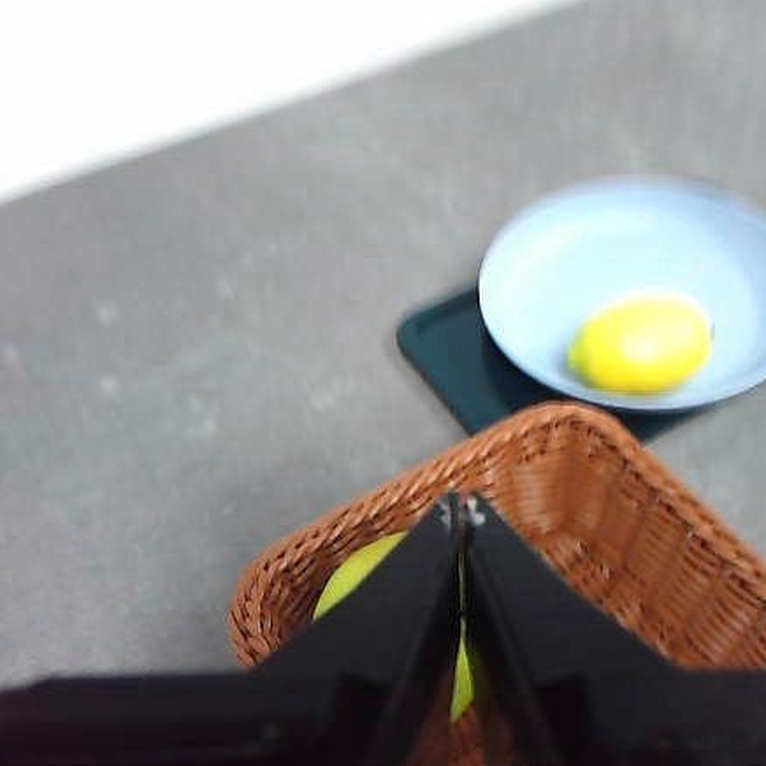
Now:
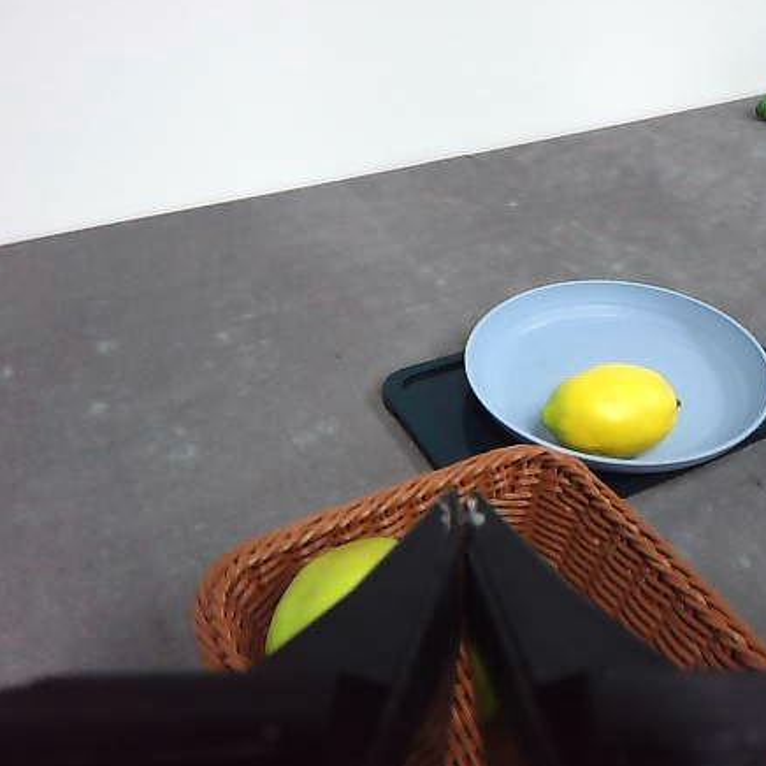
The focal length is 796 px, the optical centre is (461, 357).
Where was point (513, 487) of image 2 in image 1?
[543, 451]
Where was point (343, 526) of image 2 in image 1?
[371, 516]
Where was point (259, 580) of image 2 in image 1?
[292, 583]
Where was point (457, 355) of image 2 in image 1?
[471, 292]
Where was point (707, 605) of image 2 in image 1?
[754, 574]
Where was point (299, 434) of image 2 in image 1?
[317, 396]
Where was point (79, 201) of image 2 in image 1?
[54, 149]
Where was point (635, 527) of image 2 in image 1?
[673, 491]
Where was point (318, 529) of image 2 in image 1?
[347, 523]
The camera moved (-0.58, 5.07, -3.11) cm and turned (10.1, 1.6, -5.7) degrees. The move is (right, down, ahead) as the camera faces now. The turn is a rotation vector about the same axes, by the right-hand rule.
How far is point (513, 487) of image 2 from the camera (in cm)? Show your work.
Match in image 1: (543, 451)
Lens distortion: small
With the camera's turn undone = (543, 451) rotated by (-10.1, -1.6, 5.7) degrees = (506, 604)
Parallax in y = 604 − 487 = 117 px
Pixels from centre = 604 − 357 = 247 px
Depth = (focal length × move down − pixels from centre × move ahead) / parallax = (796 × 5.07 − 247 × (-3.11)) / 117 = (4035.72 − (-768.17)) / 117 = 4803.89 / 117 = 41.1 cm
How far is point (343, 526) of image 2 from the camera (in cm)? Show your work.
Match in image 1: (371, 516)
Lens distortion: small
With the camera's turn undone = (371, 516) rotated by (-10.1, -1.6, 5.7) degrees = (320, 658)
Parallax in y = 658 − 526 = 132 px
Pixels from centre = 658 − 357 = 301 px
Depth = (focal length × move down − pixels from centre × move ahead) / parallax = (796 × 5.07 − 301 × (-3.11)) / 132 = (4035.72 − (-936.11)) / 132 = 4971.83 / 132 = 37.7 cm
